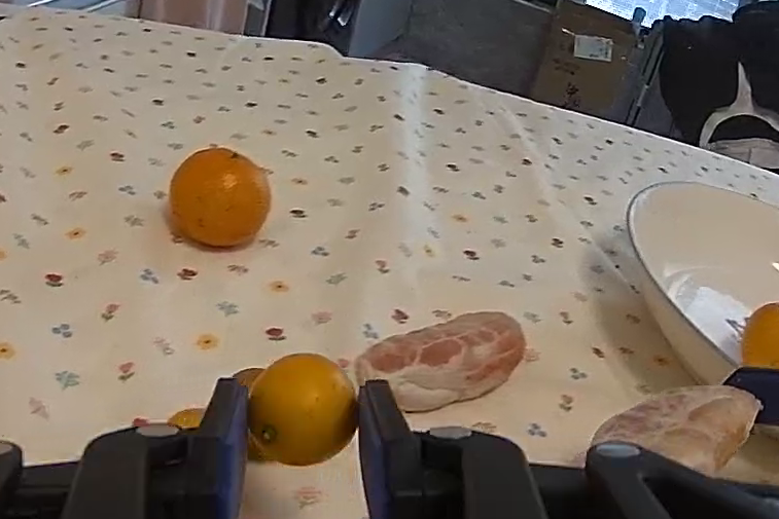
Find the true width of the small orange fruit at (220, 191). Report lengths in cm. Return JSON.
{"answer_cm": 4.1}
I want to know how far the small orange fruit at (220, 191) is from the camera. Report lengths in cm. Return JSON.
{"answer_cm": 30.4}
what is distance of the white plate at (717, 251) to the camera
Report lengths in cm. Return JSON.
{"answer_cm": 38.0}
